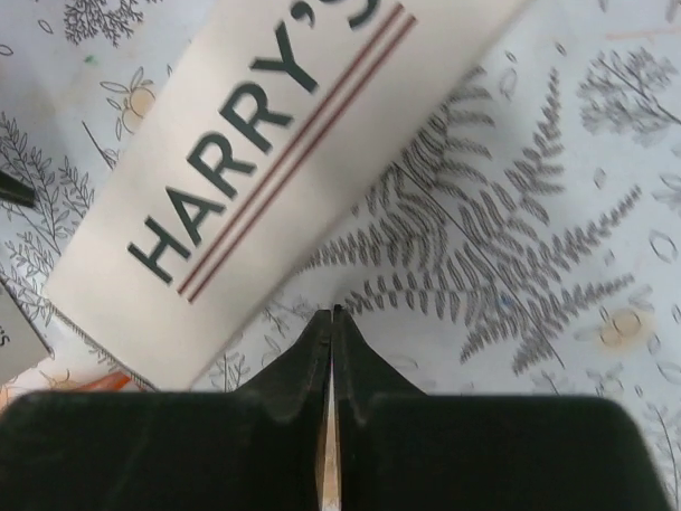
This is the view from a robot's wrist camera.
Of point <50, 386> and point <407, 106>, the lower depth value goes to point <407, 106>.
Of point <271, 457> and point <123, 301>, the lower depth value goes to point <271, 457>.
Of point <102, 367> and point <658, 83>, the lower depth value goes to point <658, 83>.
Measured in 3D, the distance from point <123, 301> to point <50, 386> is 4 inches.
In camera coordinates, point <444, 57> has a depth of 4 inches.
